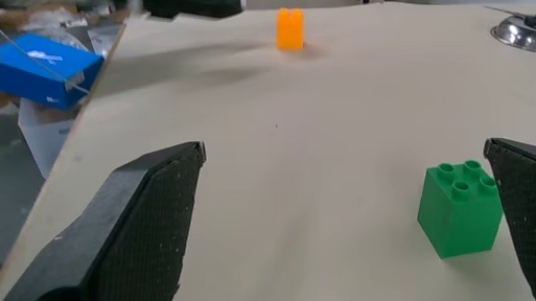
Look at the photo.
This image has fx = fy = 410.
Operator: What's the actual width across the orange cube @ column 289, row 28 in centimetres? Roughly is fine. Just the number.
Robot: 3
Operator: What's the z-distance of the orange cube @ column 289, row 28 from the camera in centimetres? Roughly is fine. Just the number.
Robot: 49
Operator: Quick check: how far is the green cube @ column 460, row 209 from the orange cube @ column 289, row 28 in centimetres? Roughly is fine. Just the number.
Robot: 34
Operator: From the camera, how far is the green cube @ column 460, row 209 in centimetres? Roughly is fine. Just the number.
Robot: 21
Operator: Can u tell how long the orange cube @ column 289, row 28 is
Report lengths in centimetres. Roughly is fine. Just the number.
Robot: 5
